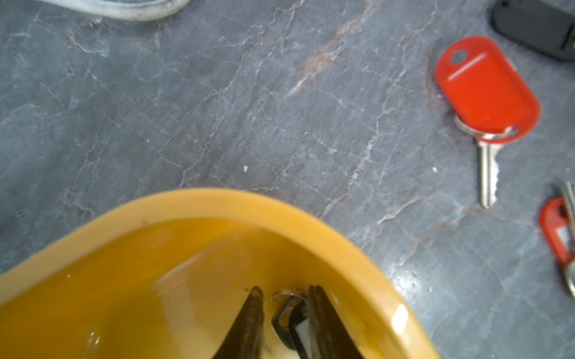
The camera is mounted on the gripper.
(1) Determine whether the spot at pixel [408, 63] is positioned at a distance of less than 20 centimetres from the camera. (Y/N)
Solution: Y
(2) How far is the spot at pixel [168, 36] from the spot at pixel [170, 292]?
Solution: approx. 13.0 centimetres
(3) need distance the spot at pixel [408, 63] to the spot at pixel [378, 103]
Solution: approx. 2.5 centimetres
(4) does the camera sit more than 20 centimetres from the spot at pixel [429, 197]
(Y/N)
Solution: N
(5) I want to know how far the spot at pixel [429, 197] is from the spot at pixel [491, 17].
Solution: approx. 9.3 centimetres
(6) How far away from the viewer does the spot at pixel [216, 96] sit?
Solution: approx. 11.0 centimetres
